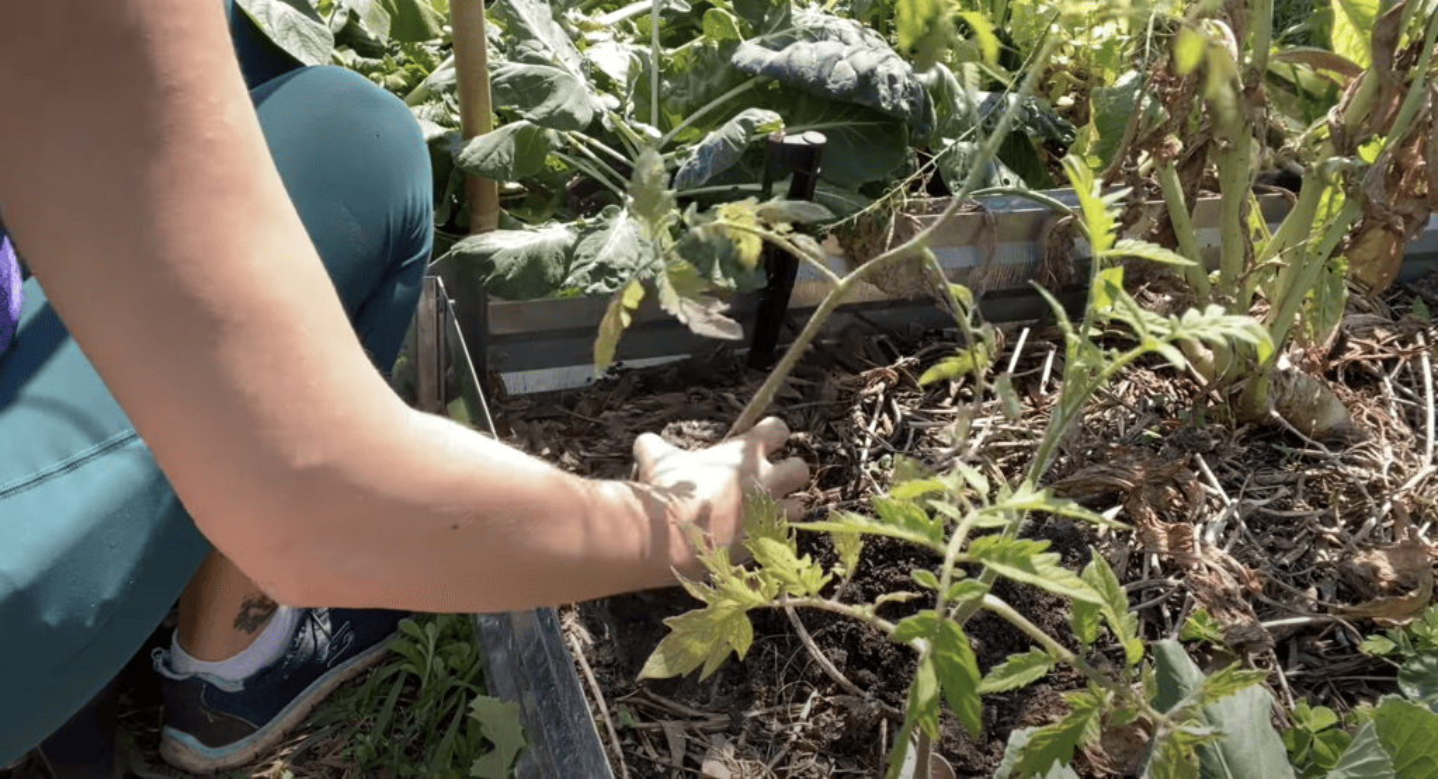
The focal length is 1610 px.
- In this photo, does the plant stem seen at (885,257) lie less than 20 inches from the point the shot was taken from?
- No
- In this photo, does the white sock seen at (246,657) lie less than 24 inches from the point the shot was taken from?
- No
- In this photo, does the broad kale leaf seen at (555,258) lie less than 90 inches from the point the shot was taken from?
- Yes
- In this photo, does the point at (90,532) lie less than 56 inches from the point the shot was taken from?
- Yes
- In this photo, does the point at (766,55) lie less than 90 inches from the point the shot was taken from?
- Yes
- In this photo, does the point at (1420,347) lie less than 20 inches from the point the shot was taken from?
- No
